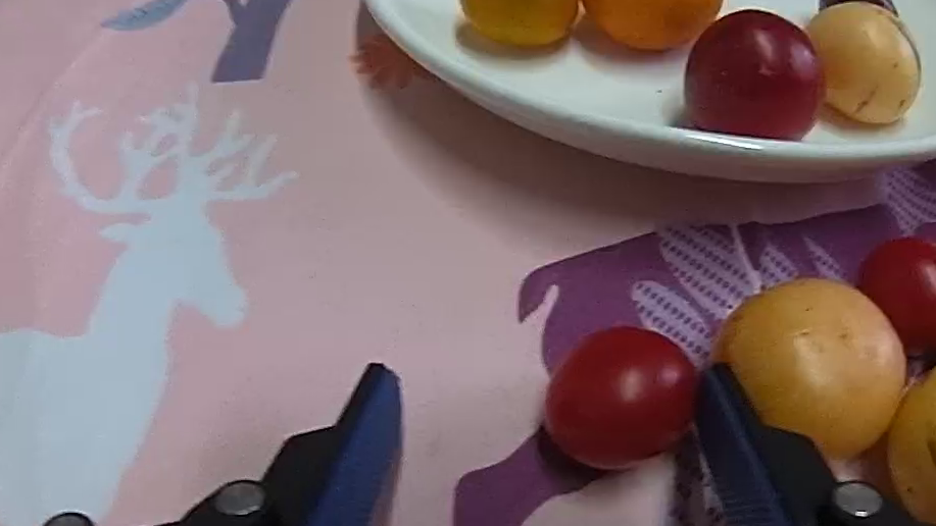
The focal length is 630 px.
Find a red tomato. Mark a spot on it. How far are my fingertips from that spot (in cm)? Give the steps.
Where the fingertips would meet: at (545, 387), depth ~ 13.1 cm
Red tomato: at (620, 400), depth ~ 11.0 cm
Forward = object depth - fingertip depth = 11.0 - 13.1 = -2.1 cm
Right of the fingertips ~ 1.4 cm
Down from the fingertips ~ -0.3 cm
Distance = sqrt(forward**2 + right**2 + down**2) = sqrt((-2.1)**2 + 1.4**2 + (-0.3)**2) = 2.5 cm
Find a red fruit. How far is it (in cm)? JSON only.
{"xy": [750, 68], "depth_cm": 14.6}
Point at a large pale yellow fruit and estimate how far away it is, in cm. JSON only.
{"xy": [819, 359], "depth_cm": 11.3}
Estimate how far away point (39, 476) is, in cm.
11.1
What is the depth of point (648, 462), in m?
0.128
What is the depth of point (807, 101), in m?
0.149
